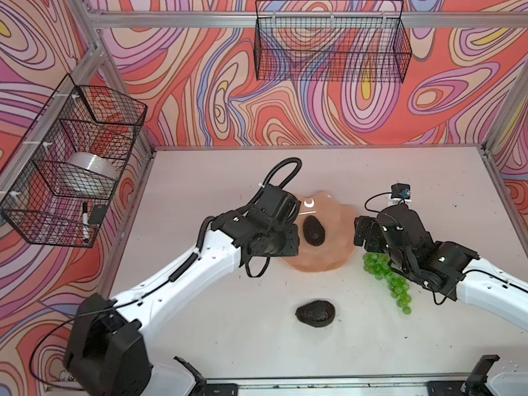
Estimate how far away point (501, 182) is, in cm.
121.5
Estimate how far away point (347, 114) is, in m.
1.188
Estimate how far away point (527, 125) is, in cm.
108.2
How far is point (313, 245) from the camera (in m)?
0.978
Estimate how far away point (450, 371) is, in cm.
79.2
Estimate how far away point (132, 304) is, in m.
0.438
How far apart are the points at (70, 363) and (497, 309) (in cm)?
57.1
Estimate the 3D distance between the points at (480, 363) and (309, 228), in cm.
48.9
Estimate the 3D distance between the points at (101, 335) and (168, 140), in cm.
88.4
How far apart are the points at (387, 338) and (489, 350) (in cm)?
24.6
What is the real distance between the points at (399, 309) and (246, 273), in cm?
42.6
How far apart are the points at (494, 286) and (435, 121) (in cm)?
79.8
